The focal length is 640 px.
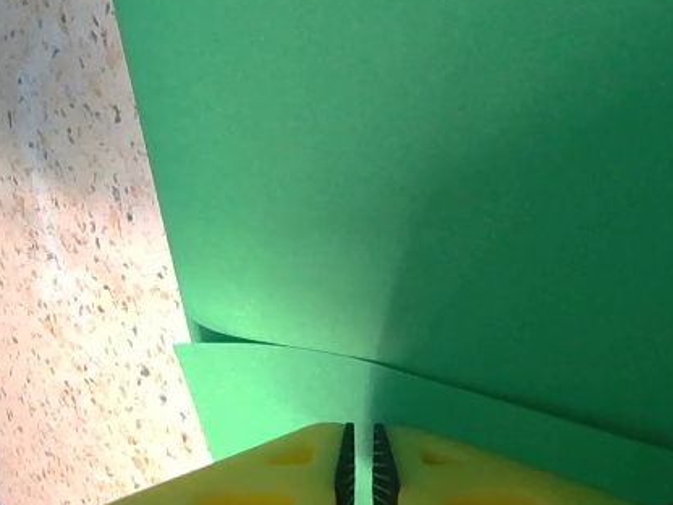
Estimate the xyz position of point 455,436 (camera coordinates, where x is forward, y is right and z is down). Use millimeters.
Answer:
(84, 16, 24)

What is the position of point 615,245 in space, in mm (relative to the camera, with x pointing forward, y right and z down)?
(61, 27, -1)

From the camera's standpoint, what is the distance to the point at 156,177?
12.0cm

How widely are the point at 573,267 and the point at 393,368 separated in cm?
3.3

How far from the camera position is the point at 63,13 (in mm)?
131

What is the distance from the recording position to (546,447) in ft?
0.24

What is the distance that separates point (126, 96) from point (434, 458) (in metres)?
0.09

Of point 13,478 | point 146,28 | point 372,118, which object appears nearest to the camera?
point 372,118

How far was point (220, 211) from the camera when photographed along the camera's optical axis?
4.24 inches

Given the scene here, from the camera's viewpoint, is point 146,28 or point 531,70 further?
point 146,28

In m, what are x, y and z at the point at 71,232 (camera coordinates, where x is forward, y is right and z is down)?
(0.157, -0.065, -0.005)

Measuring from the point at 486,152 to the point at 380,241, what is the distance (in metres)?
0.02

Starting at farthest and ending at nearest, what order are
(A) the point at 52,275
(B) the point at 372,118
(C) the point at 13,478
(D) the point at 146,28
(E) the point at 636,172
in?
1. (C) the point at 13,478
2. (A) the point at 52,275
3. (D) the point at 146,28
4. (B) the point at 372,118
5. (E) the point at 636,172

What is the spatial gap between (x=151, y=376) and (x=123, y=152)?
52 mm

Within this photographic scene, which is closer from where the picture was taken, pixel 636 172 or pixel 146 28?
pixel 636 172

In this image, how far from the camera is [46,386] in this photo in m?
0.20

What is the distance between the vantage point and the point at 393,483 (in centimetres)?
7.3

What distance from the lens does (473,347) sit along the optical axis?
77 millimetres

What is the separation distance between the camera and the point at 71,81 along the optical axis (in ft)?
0.45

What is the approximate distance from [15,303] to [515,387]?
0.18m

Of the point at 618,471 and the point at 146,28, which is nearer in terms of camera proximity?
the point at 618,471

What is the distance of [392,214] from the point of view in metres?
0.08

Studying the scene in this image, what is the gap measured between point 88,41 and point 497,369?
102 millimetres
